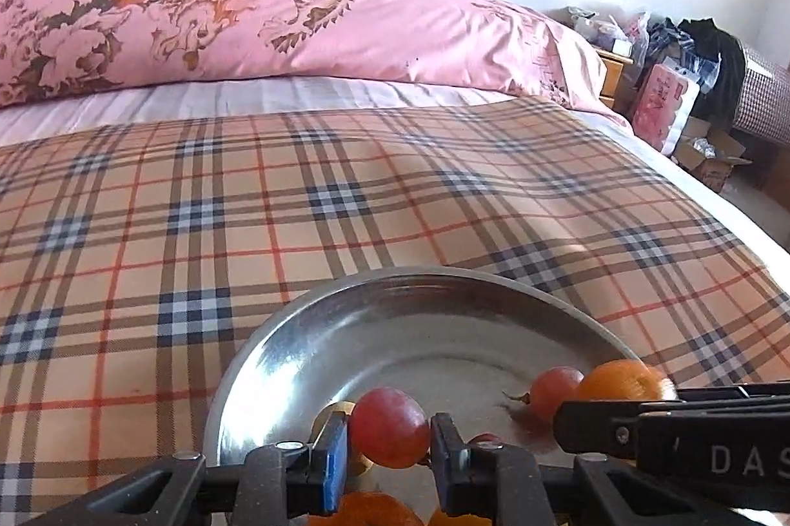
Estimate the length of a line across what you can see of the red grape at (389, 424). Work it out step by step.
Actual span ~ 2.5 cm
Opposite edges: (389, 387), (389, 468)
Apparent span = 468 - 387 = 81 px
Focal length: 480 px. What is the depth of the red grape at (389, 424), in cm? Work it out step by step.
Depth = focal length * actual span / apparent span = 480 * 2.5 / 81 = 14.8 cm
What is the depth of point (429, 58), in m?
0.71
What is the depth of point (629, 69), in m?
1.96
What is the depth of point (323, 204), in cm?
32.5
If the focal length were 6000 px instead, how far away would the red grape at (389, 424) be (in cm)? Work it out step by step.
Depth = focal length * actual span / apparent span = 6000 * 2.5 / 81 = 185.2 cm
